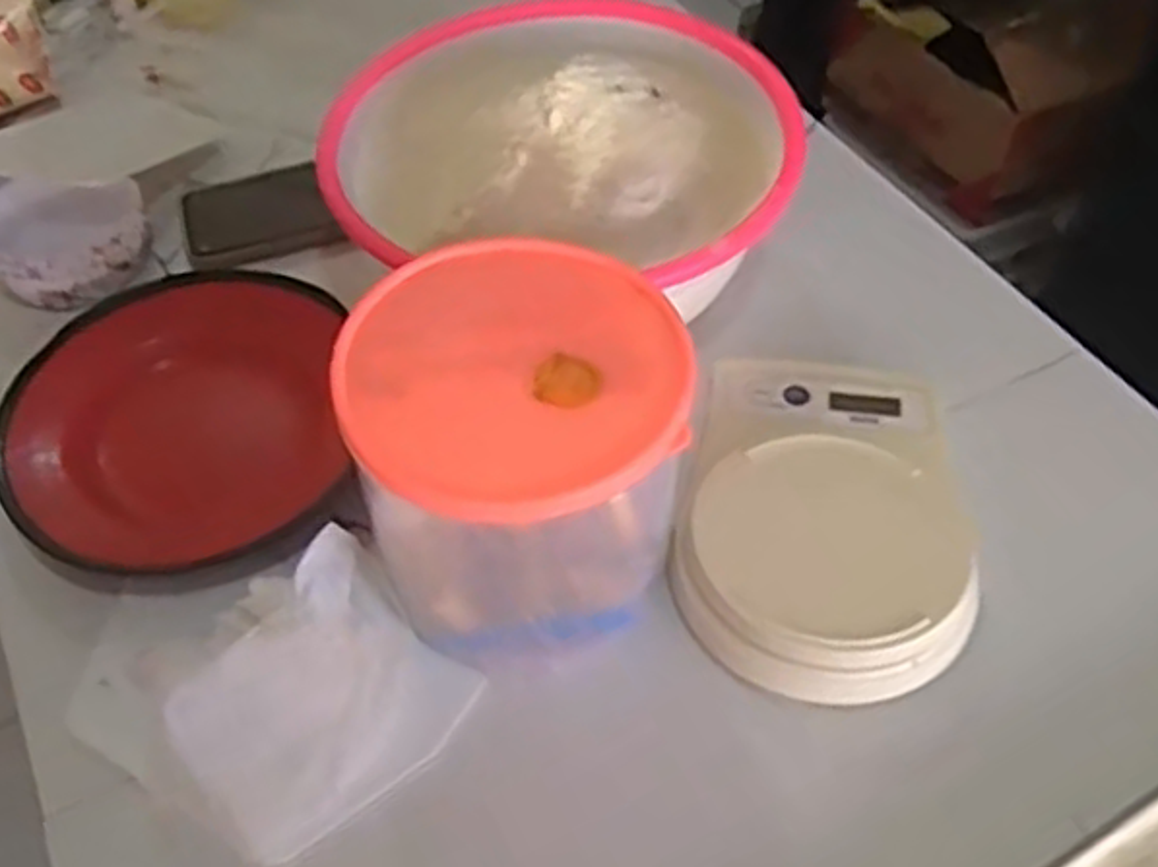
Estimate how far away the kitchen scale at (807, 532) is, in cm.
57.2
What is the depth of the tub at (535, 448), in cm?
54.2
